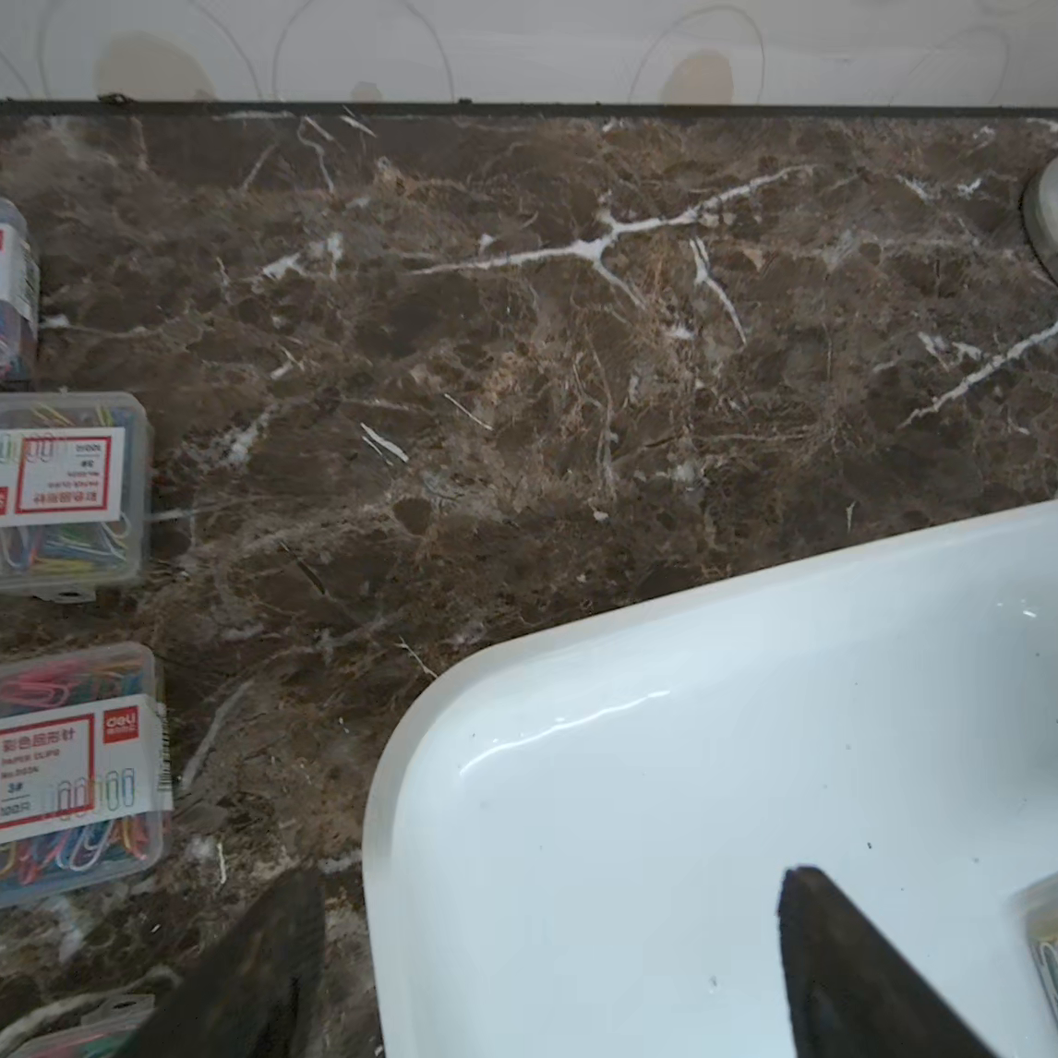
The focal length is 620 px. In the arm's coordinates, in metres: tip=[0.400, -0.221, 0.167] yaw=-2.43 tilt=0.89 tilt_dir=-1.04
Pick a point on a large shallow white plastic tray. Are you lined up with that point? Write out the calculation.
Large shallow white plastic tray: pixel (969, 705)
Going straight down, the gripper lands at: (460, 865)
Error right in the picture ≈ 0.237 m
Error up in the picture ≈ 0.061 m
Picture right, in the arm's axes = (cos(yaw), sin(yaw)) = (cos(-2.43), sin(-2.43)) = (-0.757, -0.653)
Picture up, in the arm's axes = (-sin(yaw), cos(yaw)) = (0.653, -0.757)
Move = error right × picture right + error up × picture up = 0.237 × (-0.757, -0.653) + 0.061 × (0.653, -0.757) = (-0.140, -0.201) m
Target = tip + move = (0.400, -0.221) + (-0.140, -0.201) = (0.260, -0.422) m
Length of the move = √((-0.140)² + (-0.201)²) = 0.245 m
Lined up (within 0.02 m)? 0.245 ≥ 0.02, so no
